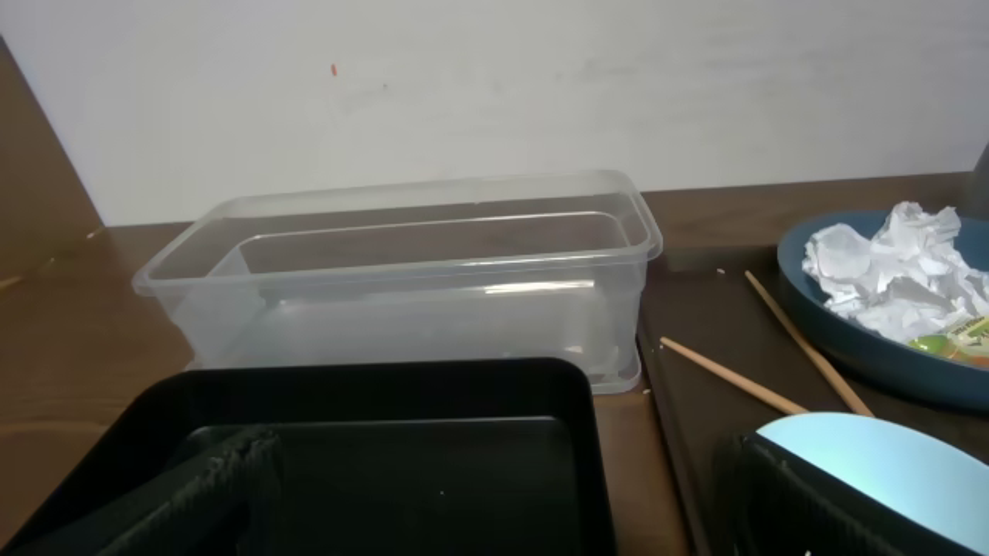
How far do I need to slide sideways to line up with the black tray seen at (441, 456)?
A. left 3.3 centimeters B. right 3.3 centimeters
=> A
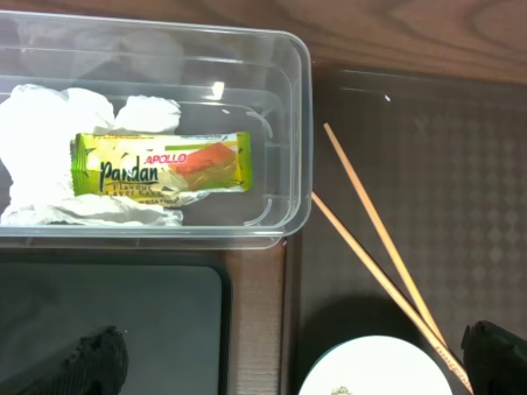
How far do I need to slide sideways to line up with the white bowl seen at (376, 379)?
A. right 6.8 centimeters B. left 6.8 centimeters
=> A
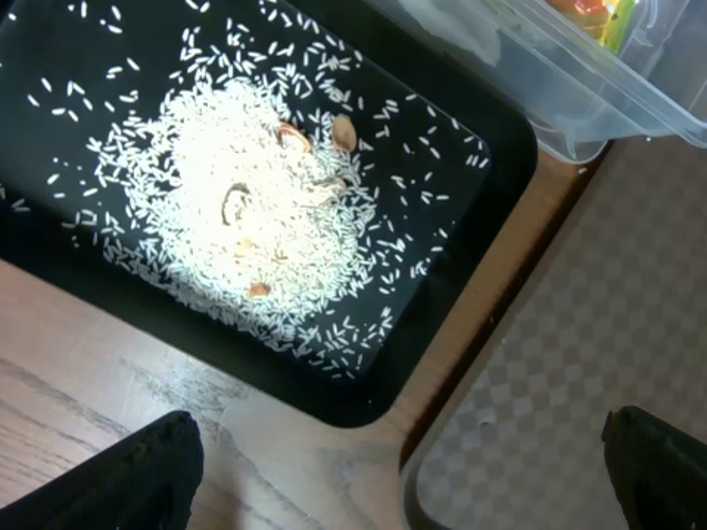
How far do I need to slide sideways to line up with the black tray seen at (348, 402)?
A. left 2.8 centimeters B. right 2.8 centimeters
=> A
